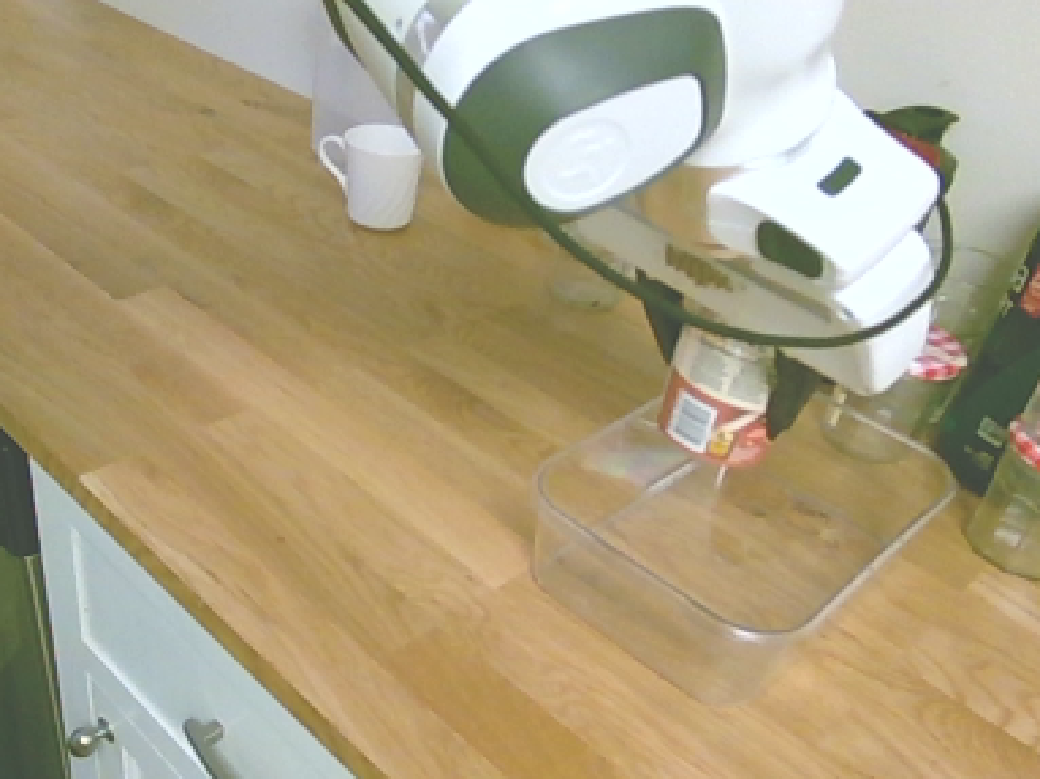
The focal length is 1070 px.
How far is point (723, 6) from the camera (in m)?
0.373
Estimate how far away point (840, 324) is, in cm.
47.6
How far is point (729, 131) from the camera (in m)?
0.422
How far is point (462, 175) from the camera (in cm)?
39.1
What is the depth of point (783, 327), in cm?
51.2
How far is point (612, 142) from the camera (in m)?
0.382
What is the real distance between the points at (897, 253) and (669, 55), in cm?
15.4
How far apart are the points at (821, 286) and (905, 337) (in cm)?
5.0
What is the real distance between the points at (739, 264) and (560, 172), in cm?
16.1
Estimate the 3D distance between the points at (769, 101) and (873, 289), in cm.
9.2
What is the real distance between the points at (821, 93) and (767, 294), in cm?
10.5
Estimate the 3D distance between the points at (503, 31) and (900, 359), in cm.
24.3
